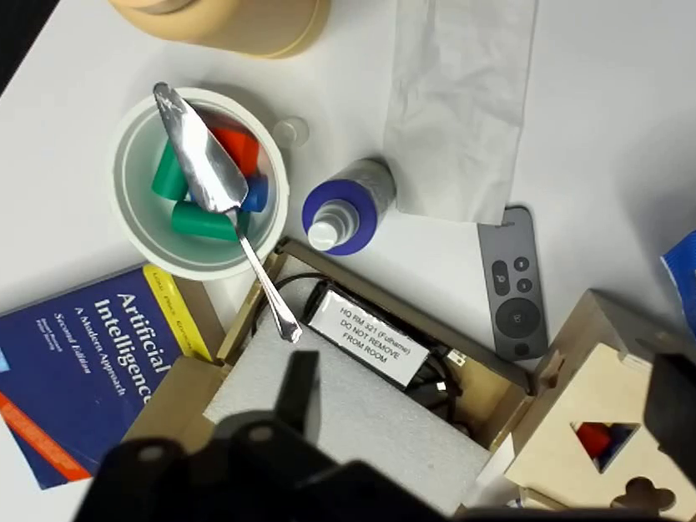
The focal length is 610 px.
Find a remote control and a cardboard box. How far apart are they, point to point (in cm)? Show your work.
Remote control: at (515, 284), depth ≈ 53.5 cm
Cardboard box: at (412, 316), depth ≈ 54.2 cm
Gap in the image plane ≈ 9.4 cm
Depth gap = 54.2 − 53.5 = 0.7 cm
Total distance = √(gap in the image plane² + depth gap²) = √(9.4² + 0.7²) = 9.4 cm
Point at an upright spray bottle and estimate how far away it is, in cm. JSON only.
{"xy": [356, 205], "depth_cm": 39.7}
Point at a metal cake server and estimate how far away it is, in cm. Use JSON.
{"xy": [209, 172], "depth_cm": 48.5}
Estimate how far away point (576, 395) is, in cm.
43.0
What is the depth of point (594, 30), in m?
0.465
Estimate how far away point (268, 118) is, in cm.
52.4
